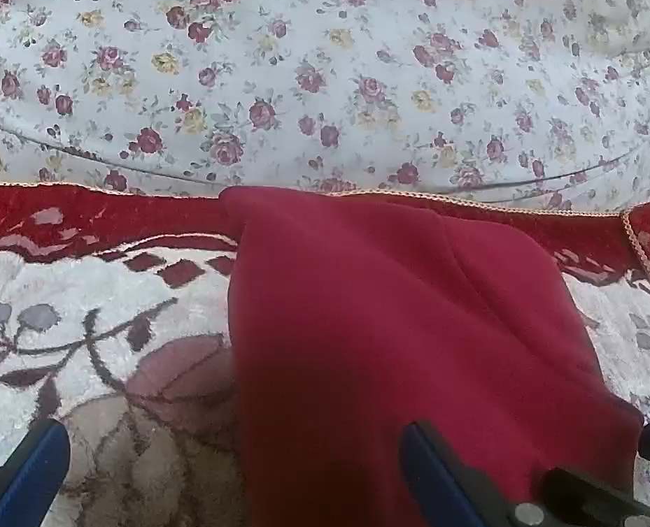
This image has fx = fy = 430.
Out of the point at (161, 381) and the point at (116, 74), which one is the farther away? the point at (116, 74)
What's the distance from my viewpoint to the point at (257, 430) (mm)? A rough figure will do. around 141 mm
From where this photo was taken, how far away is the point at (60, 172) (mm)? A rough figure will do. around 367 mm
